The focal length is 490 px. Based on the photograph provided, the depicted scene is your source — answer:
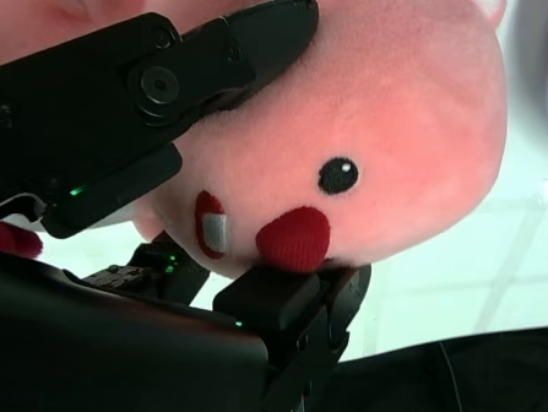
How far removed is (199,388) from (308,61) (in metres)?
0.081

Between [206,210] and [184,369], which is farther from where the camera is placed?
[206,210]

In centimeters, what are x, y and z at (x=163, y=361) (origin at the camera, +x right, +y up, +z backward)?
(-1.6, -2.2, -6.9)

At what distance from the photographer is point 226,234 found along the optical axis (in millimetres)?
122

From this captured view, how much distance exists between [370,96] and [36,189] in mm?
80

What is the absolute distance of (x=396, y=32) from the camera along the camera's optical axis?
0.121 m

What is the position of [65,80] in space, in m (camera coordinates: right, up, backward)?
(-0.031, 0.019, -0.073)

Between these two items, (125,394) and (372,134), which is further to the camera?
(372,134)

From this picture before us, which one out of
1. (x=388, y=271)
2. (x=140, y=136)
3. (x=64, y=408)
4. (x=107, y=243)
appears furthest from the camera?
(x=388, y=271)

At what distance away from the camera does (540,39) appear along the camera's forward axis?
8.20 inches

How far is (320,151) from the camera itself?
0.123 metres

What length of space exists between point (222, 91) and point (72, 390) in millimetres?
56

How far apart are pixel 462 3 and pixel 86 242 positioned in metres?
0.247

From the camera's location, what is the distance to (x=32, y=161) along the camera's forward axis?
7.1 cm

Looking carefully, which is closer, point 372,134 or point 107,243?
point 372,134

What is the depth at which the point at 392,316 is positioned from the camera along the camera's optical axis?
400 mm

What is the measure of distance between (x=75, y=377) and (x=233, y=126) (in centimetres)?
7.4

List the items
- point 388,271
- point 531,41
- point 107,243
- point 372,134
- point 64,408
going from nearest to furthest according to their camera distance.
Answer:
point 64,408 → point 372,134 → point 531,41 → point 107,243 → point 388,271

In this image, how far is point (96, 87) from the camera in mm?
76

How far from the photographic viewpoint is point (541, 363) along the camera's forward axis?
2.314 ft

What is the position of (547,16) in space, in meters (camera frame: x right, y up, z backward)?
(0.114, 0.079, -0.200)

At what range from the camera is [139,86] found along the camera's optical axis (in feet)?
0.263
